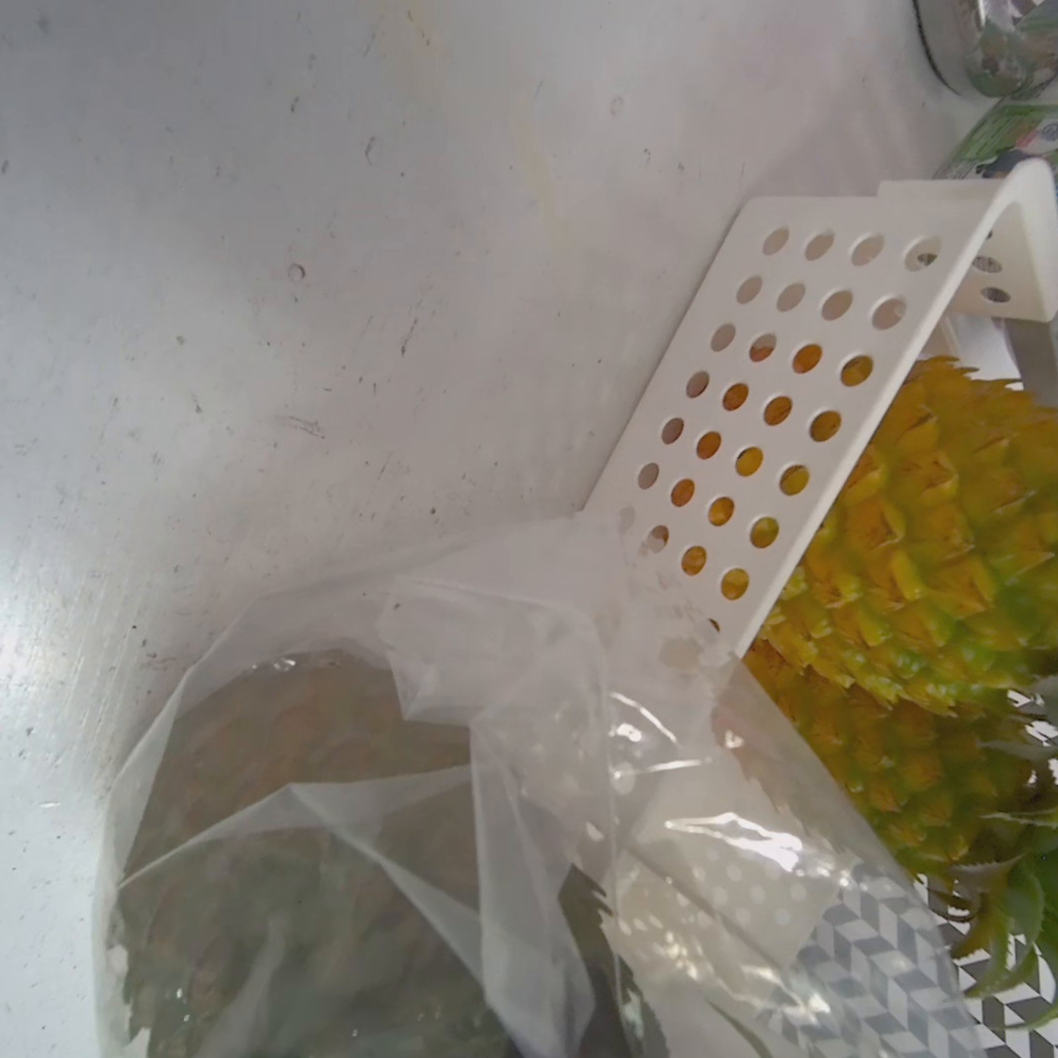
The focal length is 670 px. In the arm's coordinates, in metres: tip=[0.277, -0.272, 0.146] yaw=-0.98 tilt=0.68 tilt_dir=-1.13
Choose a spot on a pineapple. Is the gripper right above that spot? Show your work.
Pineapple: at (976, 532)
Going straight down, the gripper lands at: (231, 601)
Error right in the image ≈ 0.157 m
Error up in the image ≈ 0.013 m
Image right, in the arm's axes = (cos(yaw), sin(yaw)) = (cos(-0.98), sin(-0.98)) = (0.557, -0.830)
Image up, in the arm's axes = (-sin(yaw), cos(yaw)) = (0.830, 0.557)
Move = error right * image right + error up * image up = 0.157 * (0.557, -0.830) + 0.013 * (0.830, 0.557) = (0.098, -0.123) m
Goal = tip + move = (0.277, -0.272) + (0.098, -0.123) = (0.375, -0.395) m
Distance to move = sqrt(0.098^2 + (-0.123)^2) = 0.157 m
Lined up (within 0.02 m)? 0.157 >= 0.02, so no
